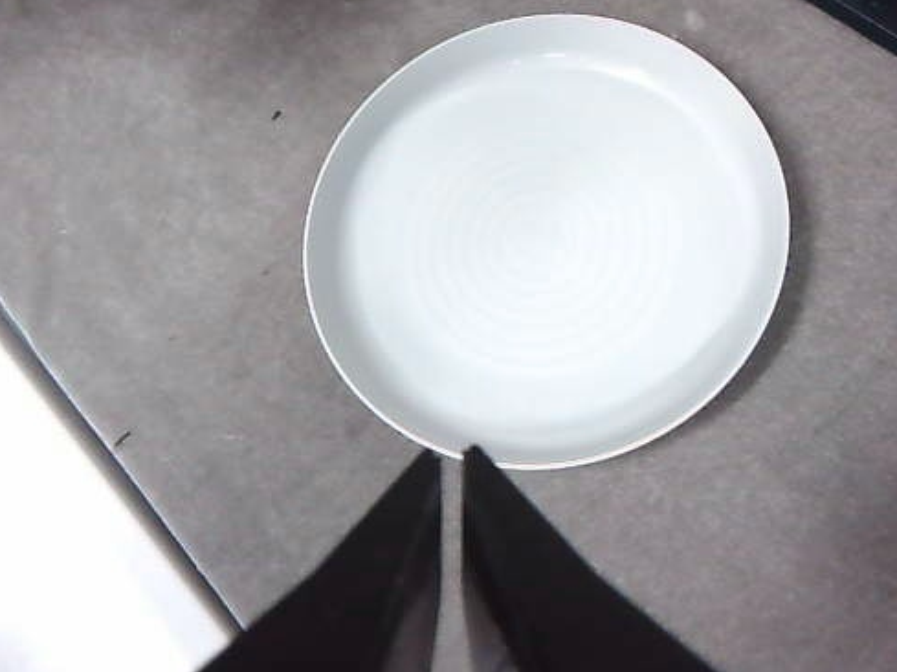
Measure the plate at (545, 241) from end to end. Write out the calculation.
Actual size ~ 18.3 cm
Edge pixels: (305, 241), (787, 241)
Size in the image = 787 - 305 = 482 px
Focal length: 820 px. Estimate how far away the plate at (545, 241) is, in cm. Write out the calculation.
Distance from the camera = focal length * actual size / size in the image = 820 * 18.3 / 482 = 31.1 cm
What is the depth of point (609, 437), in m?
0.289
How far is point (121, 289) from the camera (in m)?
0.374
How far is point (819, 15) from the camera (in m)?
0.333
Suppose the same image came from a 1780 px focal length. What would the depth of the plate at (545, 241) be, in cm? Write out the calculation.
Distance from the camera = focal length * actual size / size in the image = 1780 * 18.3 / 482 = 67.6 cm
